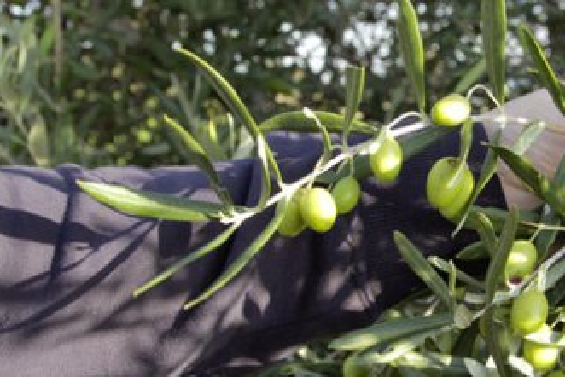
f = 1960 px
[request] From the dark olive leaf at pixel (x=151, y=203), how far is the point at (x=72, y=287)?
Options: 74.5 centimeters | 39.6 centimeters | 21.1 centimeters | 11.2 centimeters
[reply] 11.2 centimeters
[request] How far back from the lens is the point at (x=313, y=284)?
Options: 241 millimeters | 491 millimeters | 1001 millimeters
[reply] 1001 millimeters
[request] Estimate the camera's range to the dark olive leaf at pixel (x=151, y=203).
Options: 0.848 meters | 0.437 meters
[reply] 0.848 meters
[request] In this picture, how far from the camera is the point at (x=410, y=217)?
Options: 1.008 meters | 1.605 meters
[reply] 1.008 meters
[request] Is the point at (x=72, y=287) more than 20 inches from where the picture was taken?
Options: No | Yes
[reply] Yes
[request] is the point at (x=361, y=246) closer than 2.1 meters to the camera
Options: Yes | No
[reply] Yes
